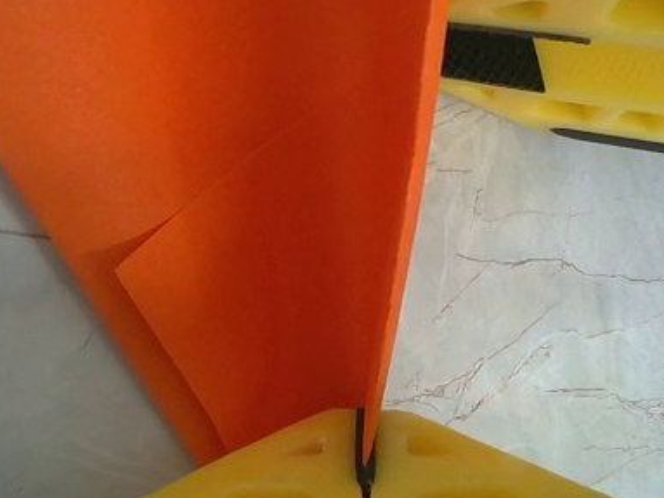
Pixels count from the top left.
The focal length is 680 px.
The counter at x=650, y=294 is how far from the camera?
approximately 146mm
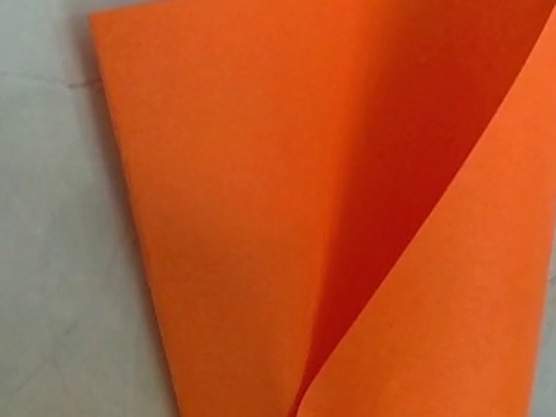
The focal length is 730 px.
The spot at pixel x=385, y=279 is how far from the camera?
approximately 91mm
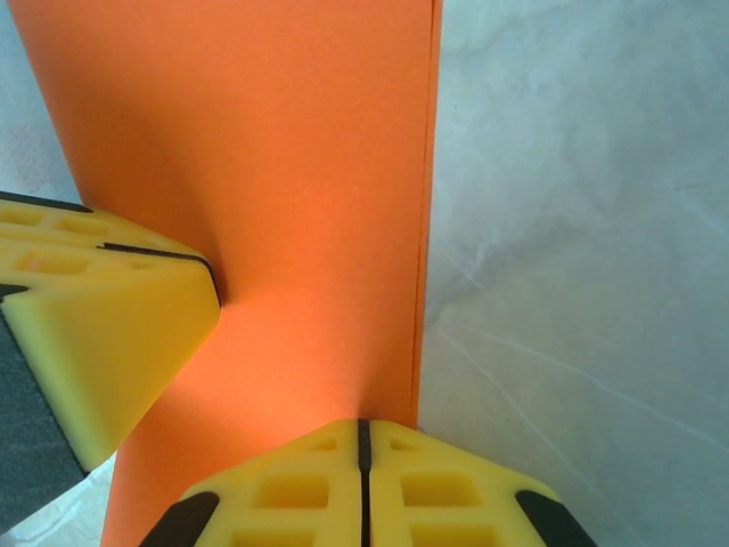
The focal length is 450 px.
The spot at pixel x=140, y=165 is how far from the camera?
approximately 101mm
